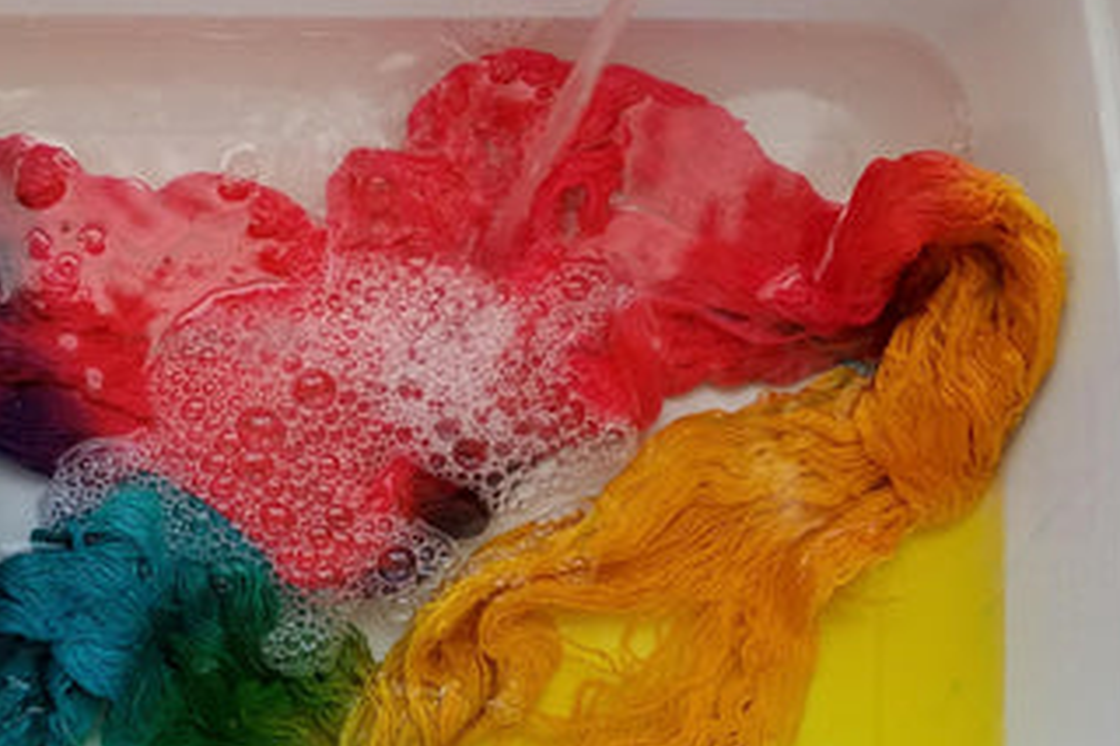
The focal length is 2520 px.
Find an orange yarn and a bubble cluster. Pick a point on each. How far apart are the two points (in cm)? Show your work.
Orange yarn: at (705, 569), depth ≈ 59.2 cm
Bubble cluster: at (369, 415), depth ≈ 59.9 cm
Gap across the image ≈ 8.7 cm
Depth gap = 59.9 − 59.2 = 0.7 cm
Distance = √(gap across the image² + depth gap²) = √(8.7² + 0.7²) = 8.7 cm
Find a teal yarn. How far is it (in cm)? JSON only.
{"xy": [106, 667], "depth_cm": 57.3}
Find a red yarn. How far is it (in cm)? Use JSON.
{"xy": [379, 302], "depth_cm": 60.1}
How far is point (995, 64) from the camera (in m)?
0.60
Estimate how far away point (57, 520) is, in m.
0.59
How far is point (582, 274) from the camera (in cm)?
60.0
